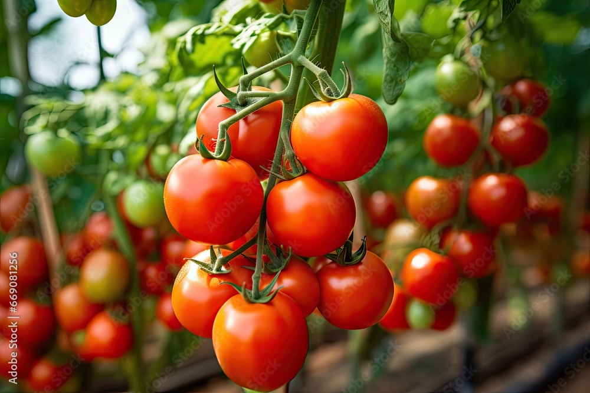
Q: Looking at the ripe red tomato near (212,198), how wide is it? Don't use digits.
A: fifty-eight millimetres
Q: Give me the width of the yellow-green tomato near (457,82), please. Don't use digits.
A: forty-nine millimetres
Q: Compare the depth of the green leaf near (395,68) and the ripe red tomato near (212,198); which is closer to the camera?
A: the ripe red tomato
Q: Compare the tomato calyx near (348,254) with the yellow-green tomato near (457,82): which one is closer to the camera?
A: the tomato calyx
